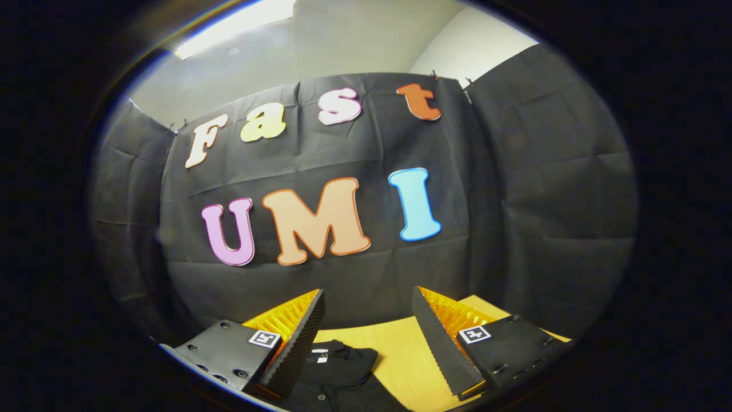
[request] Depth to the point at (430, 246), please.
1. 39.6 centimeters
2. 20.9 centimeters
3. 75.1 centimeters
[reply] 3.
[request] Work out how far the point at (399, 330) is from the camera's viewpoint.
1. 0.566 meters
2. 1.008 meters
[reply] 1.
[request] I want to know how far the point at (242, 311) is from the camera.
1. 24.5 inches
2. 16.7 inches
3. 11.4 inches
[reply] 1.
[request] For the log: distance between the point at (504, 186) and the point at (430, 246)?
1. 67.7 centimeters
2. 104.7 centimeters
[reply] 1.
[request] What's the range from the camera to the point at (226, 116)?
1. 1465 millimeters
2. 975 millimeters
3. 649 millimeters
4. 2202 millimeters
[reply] 3.
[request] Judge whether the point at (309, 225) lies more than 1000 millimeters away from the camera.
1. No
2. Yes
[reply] 1.
